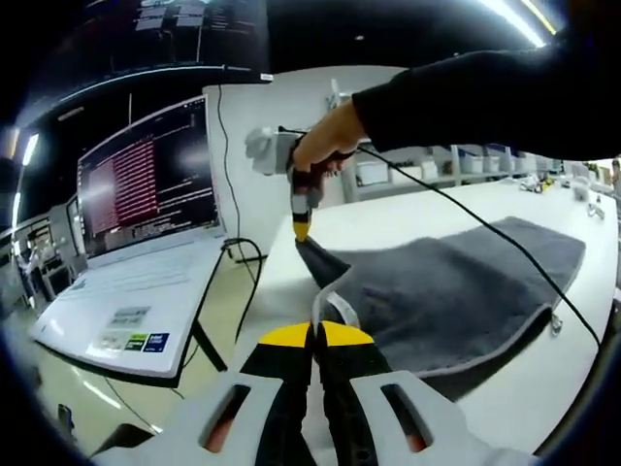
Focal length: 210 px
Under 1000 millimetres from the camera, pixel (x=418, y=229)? Yes.
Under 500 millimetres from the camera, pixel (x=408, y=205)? No.
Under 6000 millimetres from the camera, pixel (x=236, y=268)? Yes.
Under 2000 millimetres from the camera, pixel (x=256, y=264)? No.
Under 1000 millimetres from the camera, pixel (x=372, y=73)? No.
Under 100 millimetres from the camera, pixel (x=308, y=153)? No.
